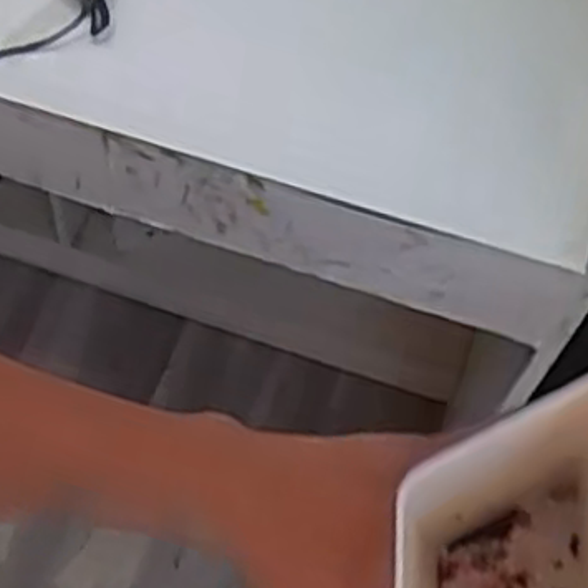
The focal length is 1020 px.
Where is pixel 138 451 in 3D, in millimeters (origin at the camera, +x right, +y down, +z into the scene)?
(-63, 63, 404)

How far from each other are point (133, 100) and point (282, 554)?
829mm

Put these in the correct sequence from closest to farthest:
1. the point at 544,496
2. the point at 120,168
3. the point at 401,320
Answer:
the point at 544,496 → the point at 120,168 → the point at 401,320

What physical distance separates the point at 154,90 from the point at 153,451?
765mm

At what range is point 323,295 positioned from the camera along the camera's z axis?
1.454 metres

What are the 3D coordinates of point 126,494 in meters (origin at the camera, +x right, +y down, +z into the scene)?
(-0.066, 0.079, 0.396)

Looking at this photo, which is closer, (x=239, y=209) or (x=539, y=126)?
(x=239, y=209)

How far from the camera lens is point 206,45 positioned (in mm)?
1095

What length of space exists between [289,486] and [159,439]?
2.47 inches

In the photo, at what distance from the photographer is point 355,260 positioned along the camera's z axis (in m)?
0.902

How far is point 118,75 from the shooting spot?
1.107 m

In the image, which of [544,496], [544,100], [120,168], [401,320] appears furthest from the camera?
[401,320]

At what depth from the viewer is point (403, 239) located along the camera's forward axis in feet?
2.803

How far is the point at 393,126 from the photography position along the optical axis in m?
1.059

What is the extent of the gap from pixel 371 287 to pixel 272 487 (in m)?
0.568

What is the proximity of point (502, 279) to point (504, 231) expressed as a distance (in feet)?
0.561

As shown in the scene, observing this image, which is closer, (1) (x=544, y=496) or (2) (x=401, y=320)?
(1) (x=544, y=496)

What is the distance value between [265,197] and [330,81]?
260 mm

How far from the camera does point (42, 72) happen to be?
1.096 meters

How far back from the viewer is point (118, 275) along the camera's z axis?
5.163ft

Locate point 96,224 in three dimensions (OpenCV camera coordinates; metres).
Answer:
(-0.293, -0.102, 1.513)

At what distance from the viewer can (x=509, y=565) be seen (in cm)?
35.0
